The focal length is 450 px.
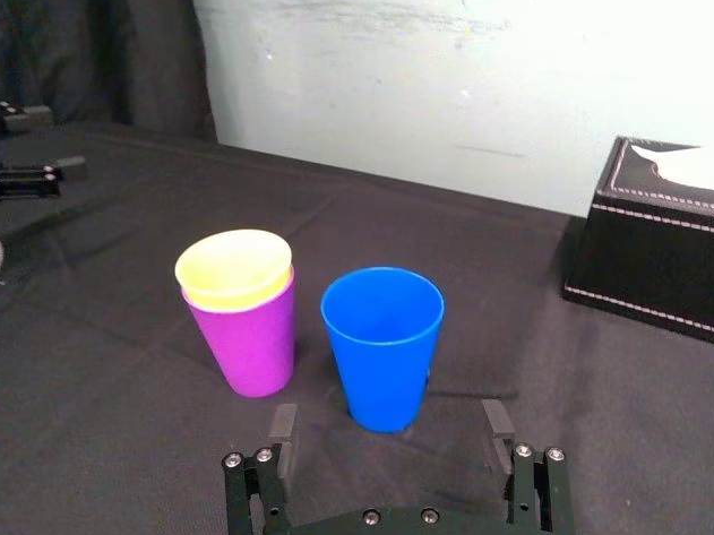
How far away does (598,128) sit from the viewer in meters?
0.644

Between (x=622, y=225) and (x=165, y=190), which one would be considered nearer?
(x=622, y=225)

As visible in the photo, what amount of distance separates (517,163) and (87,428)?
2.242 ft

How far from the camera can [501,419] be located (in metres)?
0.163

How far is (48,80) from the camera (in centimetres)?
74.5

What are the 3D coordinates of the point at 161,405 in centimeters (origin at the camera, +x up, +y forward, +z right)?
(-8.9, 28.4, -12.6)

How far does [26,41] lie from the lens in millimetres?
704

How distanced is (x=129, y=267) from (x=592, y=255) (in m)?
0.396

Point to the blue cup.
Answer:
[383, 335]

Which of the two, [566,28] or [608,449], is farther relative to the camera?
[566,28]

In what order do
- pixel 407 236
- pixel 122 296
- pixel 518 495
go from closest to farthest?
1. pixel 518 495
2. pixel 122 296
3. pixel 407 236

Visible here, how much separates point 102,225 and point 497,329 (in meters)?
0.421

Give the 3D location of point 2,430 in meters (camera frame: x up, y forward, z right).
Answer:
(-0.101, 0.273, -0.219)

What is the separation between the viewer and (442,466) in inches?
9.61

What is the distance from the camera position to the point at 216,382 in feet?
0.980

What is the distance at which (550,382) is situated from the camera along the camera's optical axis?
0.950 ft

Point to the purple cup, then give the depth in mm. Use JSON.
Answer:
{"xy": [250, 346], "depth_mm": 252}

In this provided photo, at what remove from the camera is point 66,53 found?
74.7 cm

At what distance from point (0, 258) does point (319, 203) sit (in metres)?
0.293
